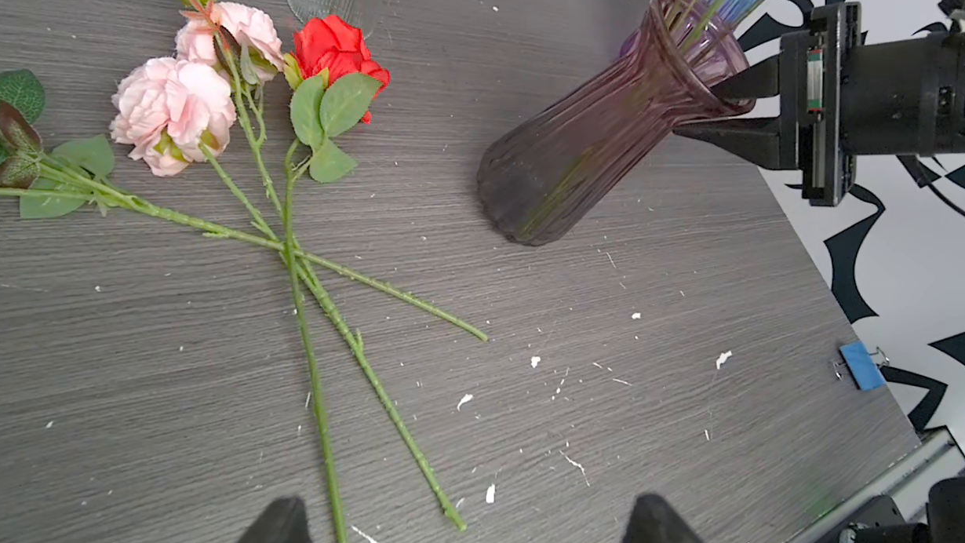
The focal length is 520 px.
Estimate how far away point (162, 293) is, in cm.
32.9
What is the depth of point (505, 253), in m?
0.475
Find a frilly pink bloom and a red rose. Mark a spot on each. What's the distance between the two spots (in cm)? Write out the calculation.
Frilly pink bloom: pixel (173, 100), depth ~ 33.8 cm
Red rose: pixel (330, 48), depth ~ 41.2 cm
Gap in the image plane ~ 10.0 cm
Depth gap = 41.2 - 33.8 = 7.4 cm
Total distance = sqrt(gap in the image plane**2 + depth gap**2) = sqrt(10.0**2 + 7.4**2) = 12.4 cm
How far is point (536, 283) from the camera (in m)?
0.476
